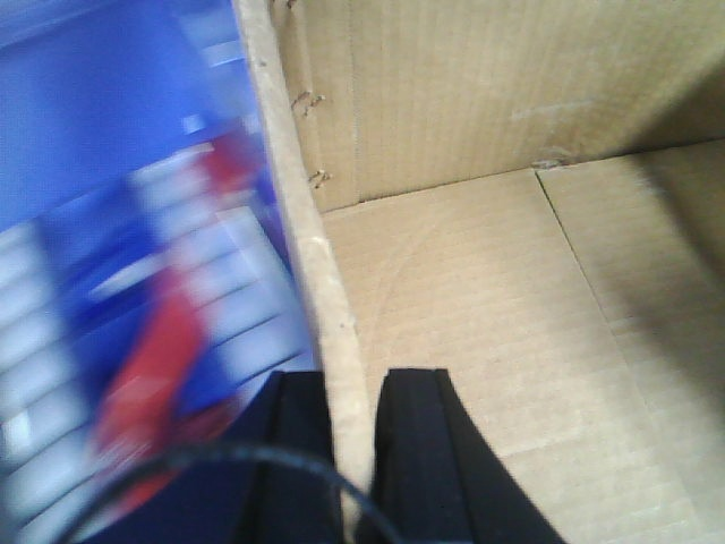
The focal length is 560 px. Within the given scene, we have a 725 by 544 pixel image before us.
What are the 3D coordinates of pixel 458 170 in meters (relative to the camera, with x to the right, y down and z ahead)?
(0.066, -0.046, 0.339)

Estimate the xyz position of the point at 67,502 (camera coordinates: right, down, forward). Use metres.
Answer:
(-0.164, 0.148, 0.328)

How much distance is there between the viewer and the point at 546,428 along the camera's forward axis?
0.922ft

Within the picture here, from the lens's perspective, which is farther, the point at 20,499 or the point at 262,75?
the point at 20,499

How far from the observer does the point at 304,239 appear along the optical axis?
0.369 ft

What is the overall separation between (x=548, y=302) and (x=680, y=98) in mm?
150

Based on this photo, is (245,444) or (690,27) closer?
(245,444)

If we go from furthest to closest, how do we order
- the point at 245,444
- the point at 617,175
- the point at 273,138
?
the point at 617,175 → the point at 273,138 → the point at 245,444

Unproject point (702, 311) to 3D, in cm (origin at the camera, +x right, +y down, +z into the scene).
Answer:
(20.0, 3.6, 31.9)

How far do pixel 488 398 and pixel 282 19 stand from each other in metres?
0.20

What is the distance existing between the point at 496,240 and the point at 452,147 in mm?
59

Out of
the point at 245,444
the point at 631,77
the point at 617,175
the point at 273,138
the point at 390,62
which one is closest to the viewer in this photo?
the point at 245,444

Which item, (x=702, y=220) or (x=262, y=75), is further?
(x=702, y=220)

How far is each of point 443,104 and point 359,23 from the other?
73mm

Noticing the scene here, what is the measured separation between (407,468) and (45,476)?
33.3cm

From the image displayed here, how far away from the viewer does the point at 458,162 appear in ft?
1.09

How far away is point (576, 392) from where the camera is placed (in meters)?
0.28

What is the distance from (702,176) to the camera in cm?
37.3

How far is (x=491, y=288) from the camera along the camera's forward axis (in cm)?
30.4

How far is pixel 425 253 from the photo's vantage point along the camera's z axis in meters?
0.33

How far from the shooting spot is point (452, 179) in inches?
13.61

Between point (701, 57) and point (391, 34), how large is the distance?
183 mm

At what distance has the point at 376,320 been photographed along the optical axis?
0.31m
